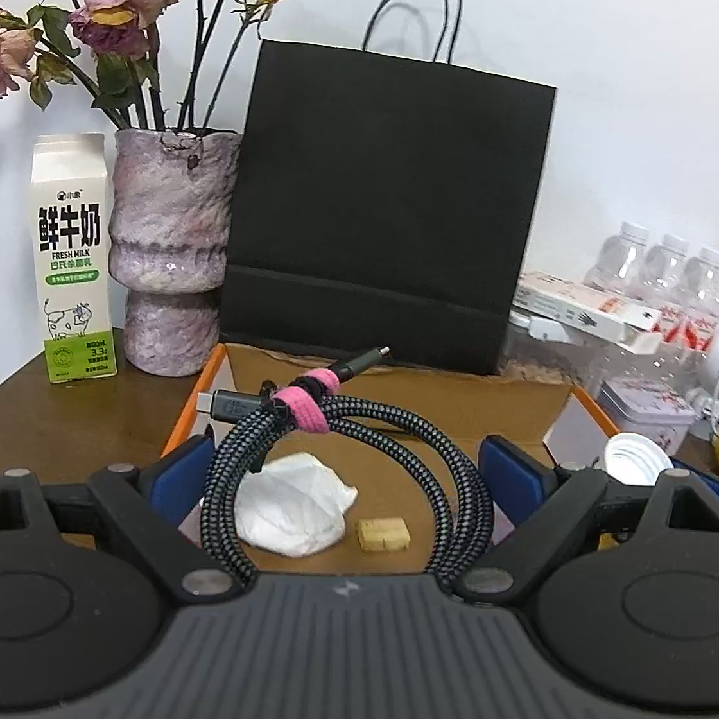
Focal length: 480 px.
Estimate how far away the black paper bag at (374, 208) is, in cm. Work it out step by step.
Actual size: about 25.0 cm
Edge pixels: (235, 187), (528, 232)
Size in the image = sqrt((528 - 235)^2 + (232 - 187)^2) = 296 px
Depth = focal length * actual size / size in the image = 480 * 25.0 / 296 = 40.5 cm
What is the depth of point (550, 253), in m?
0.500
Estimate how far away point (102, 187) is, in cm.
37.3
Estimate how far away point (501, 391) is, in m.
0.415
